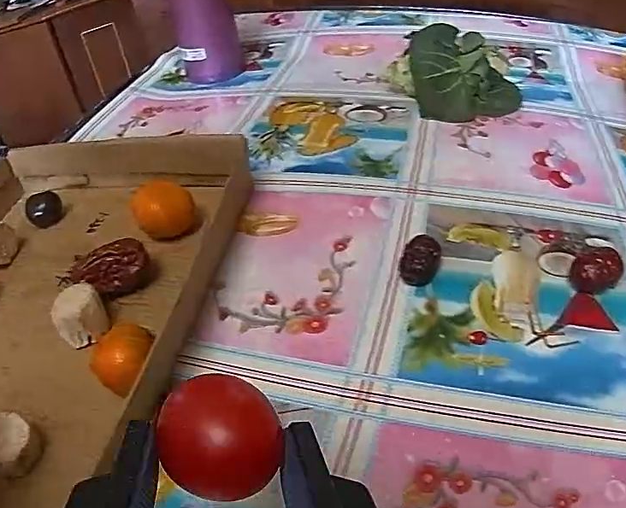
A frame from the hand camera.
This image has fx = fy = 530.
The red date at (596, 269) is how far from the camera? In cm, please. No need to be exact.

24cm

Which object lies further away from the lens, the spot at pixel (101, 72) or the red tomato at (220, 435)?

the spot at pixel (101, 72)

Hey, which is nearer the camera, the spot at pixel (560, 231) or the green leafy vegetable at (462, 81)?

the spot at pixel (560, 231)

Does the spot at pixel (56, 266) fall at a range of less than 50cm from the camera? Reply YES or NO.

YES

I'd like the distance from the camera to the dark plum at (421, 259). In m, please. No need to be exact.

0.26m

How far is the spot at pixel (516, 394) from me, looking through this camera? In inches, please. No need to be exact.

8in

